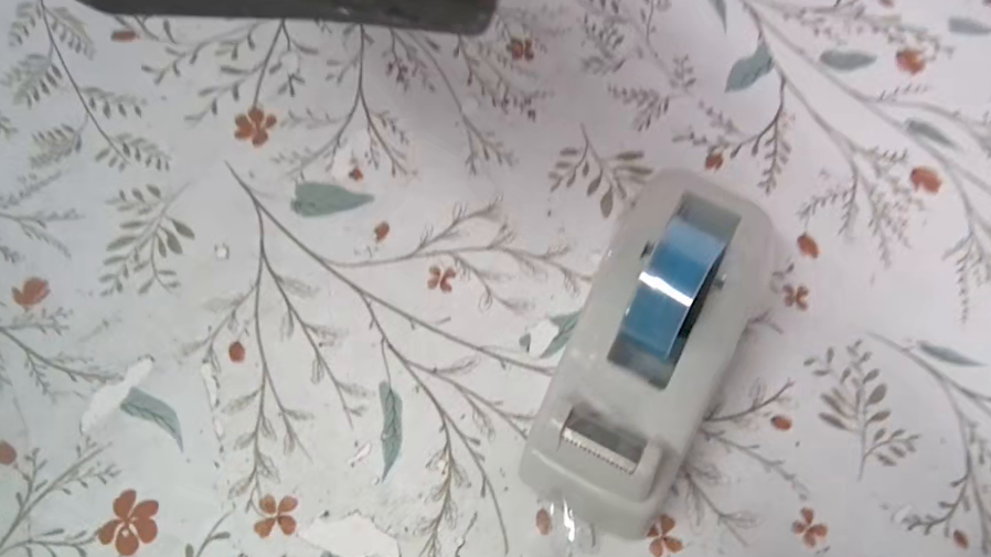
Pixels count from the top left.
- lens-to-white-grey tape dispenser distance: 24.0 centimetres
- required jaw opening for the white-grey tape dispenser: 5.3 centimetres
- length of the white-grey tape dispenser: 12.0 centimetres
